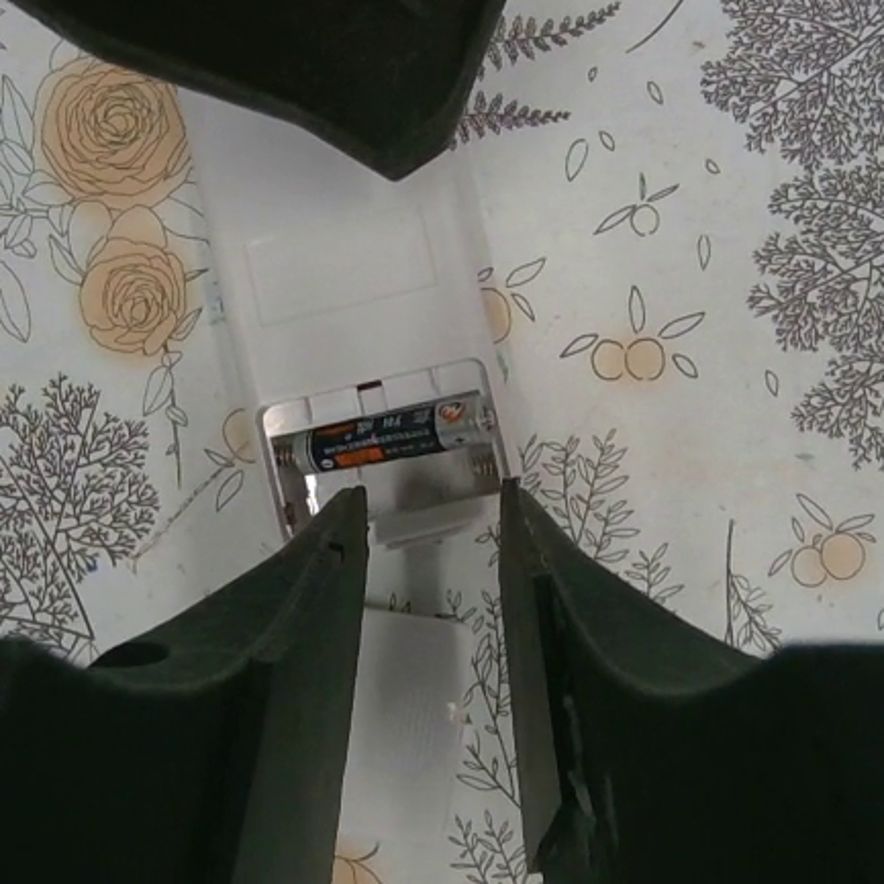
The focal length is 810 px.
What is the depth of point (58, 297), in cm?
18.8
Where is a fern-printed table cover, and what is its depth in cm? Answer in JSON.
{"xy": [776, 143], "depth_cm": 18.0}
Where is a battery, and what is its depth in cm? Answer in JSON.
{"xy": [450, 423], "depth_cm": 16.6}
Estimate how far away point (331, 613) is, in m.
0.098
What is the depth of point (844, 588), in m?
0.175
